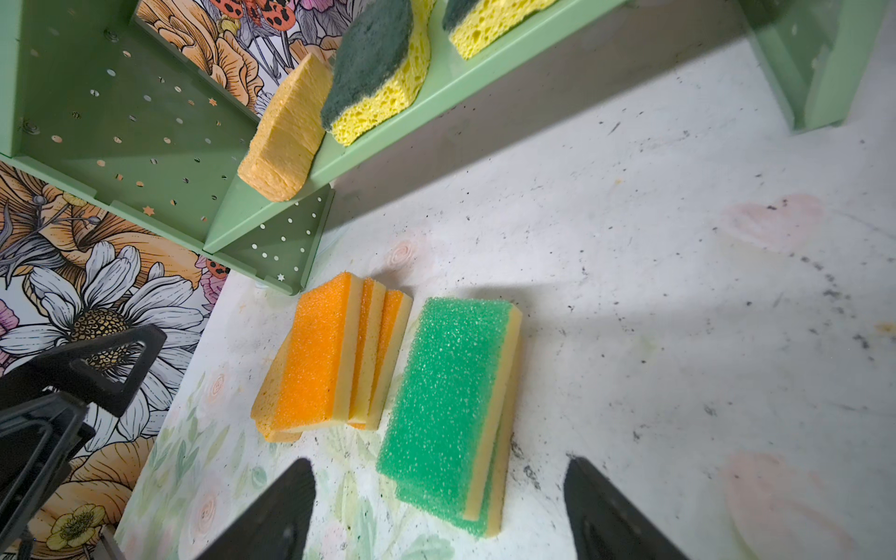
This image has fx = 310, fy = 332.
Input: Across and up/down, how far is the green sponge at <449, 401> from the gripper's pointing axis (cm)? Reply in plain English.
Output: In the tool frame, pointing the fingers straight at the green sponge at <449, 401> calls for a shift of 0.8cm to the right and 5.0cm down.
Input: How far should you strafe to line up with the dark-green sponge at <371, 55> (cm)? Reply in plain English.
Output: Around 3.6cm to the left.
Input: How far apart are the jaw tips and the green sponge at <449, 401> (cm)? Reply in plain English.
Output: I estimate 9.4cm.
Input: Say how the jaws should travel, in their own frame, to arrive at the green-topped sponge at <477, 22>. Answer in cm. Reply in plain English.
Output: Using the gripper's own axes, the move from the fingertips to the green-topped sponge at <477, 22> is 2.0cm to the right, 12.7cm up and 11.8cm forward.
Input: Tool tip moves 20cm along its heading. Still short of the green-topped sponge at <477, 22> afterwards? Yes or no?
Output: No.
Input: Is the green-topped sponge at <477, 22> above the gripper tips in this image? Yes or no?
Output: Yes.
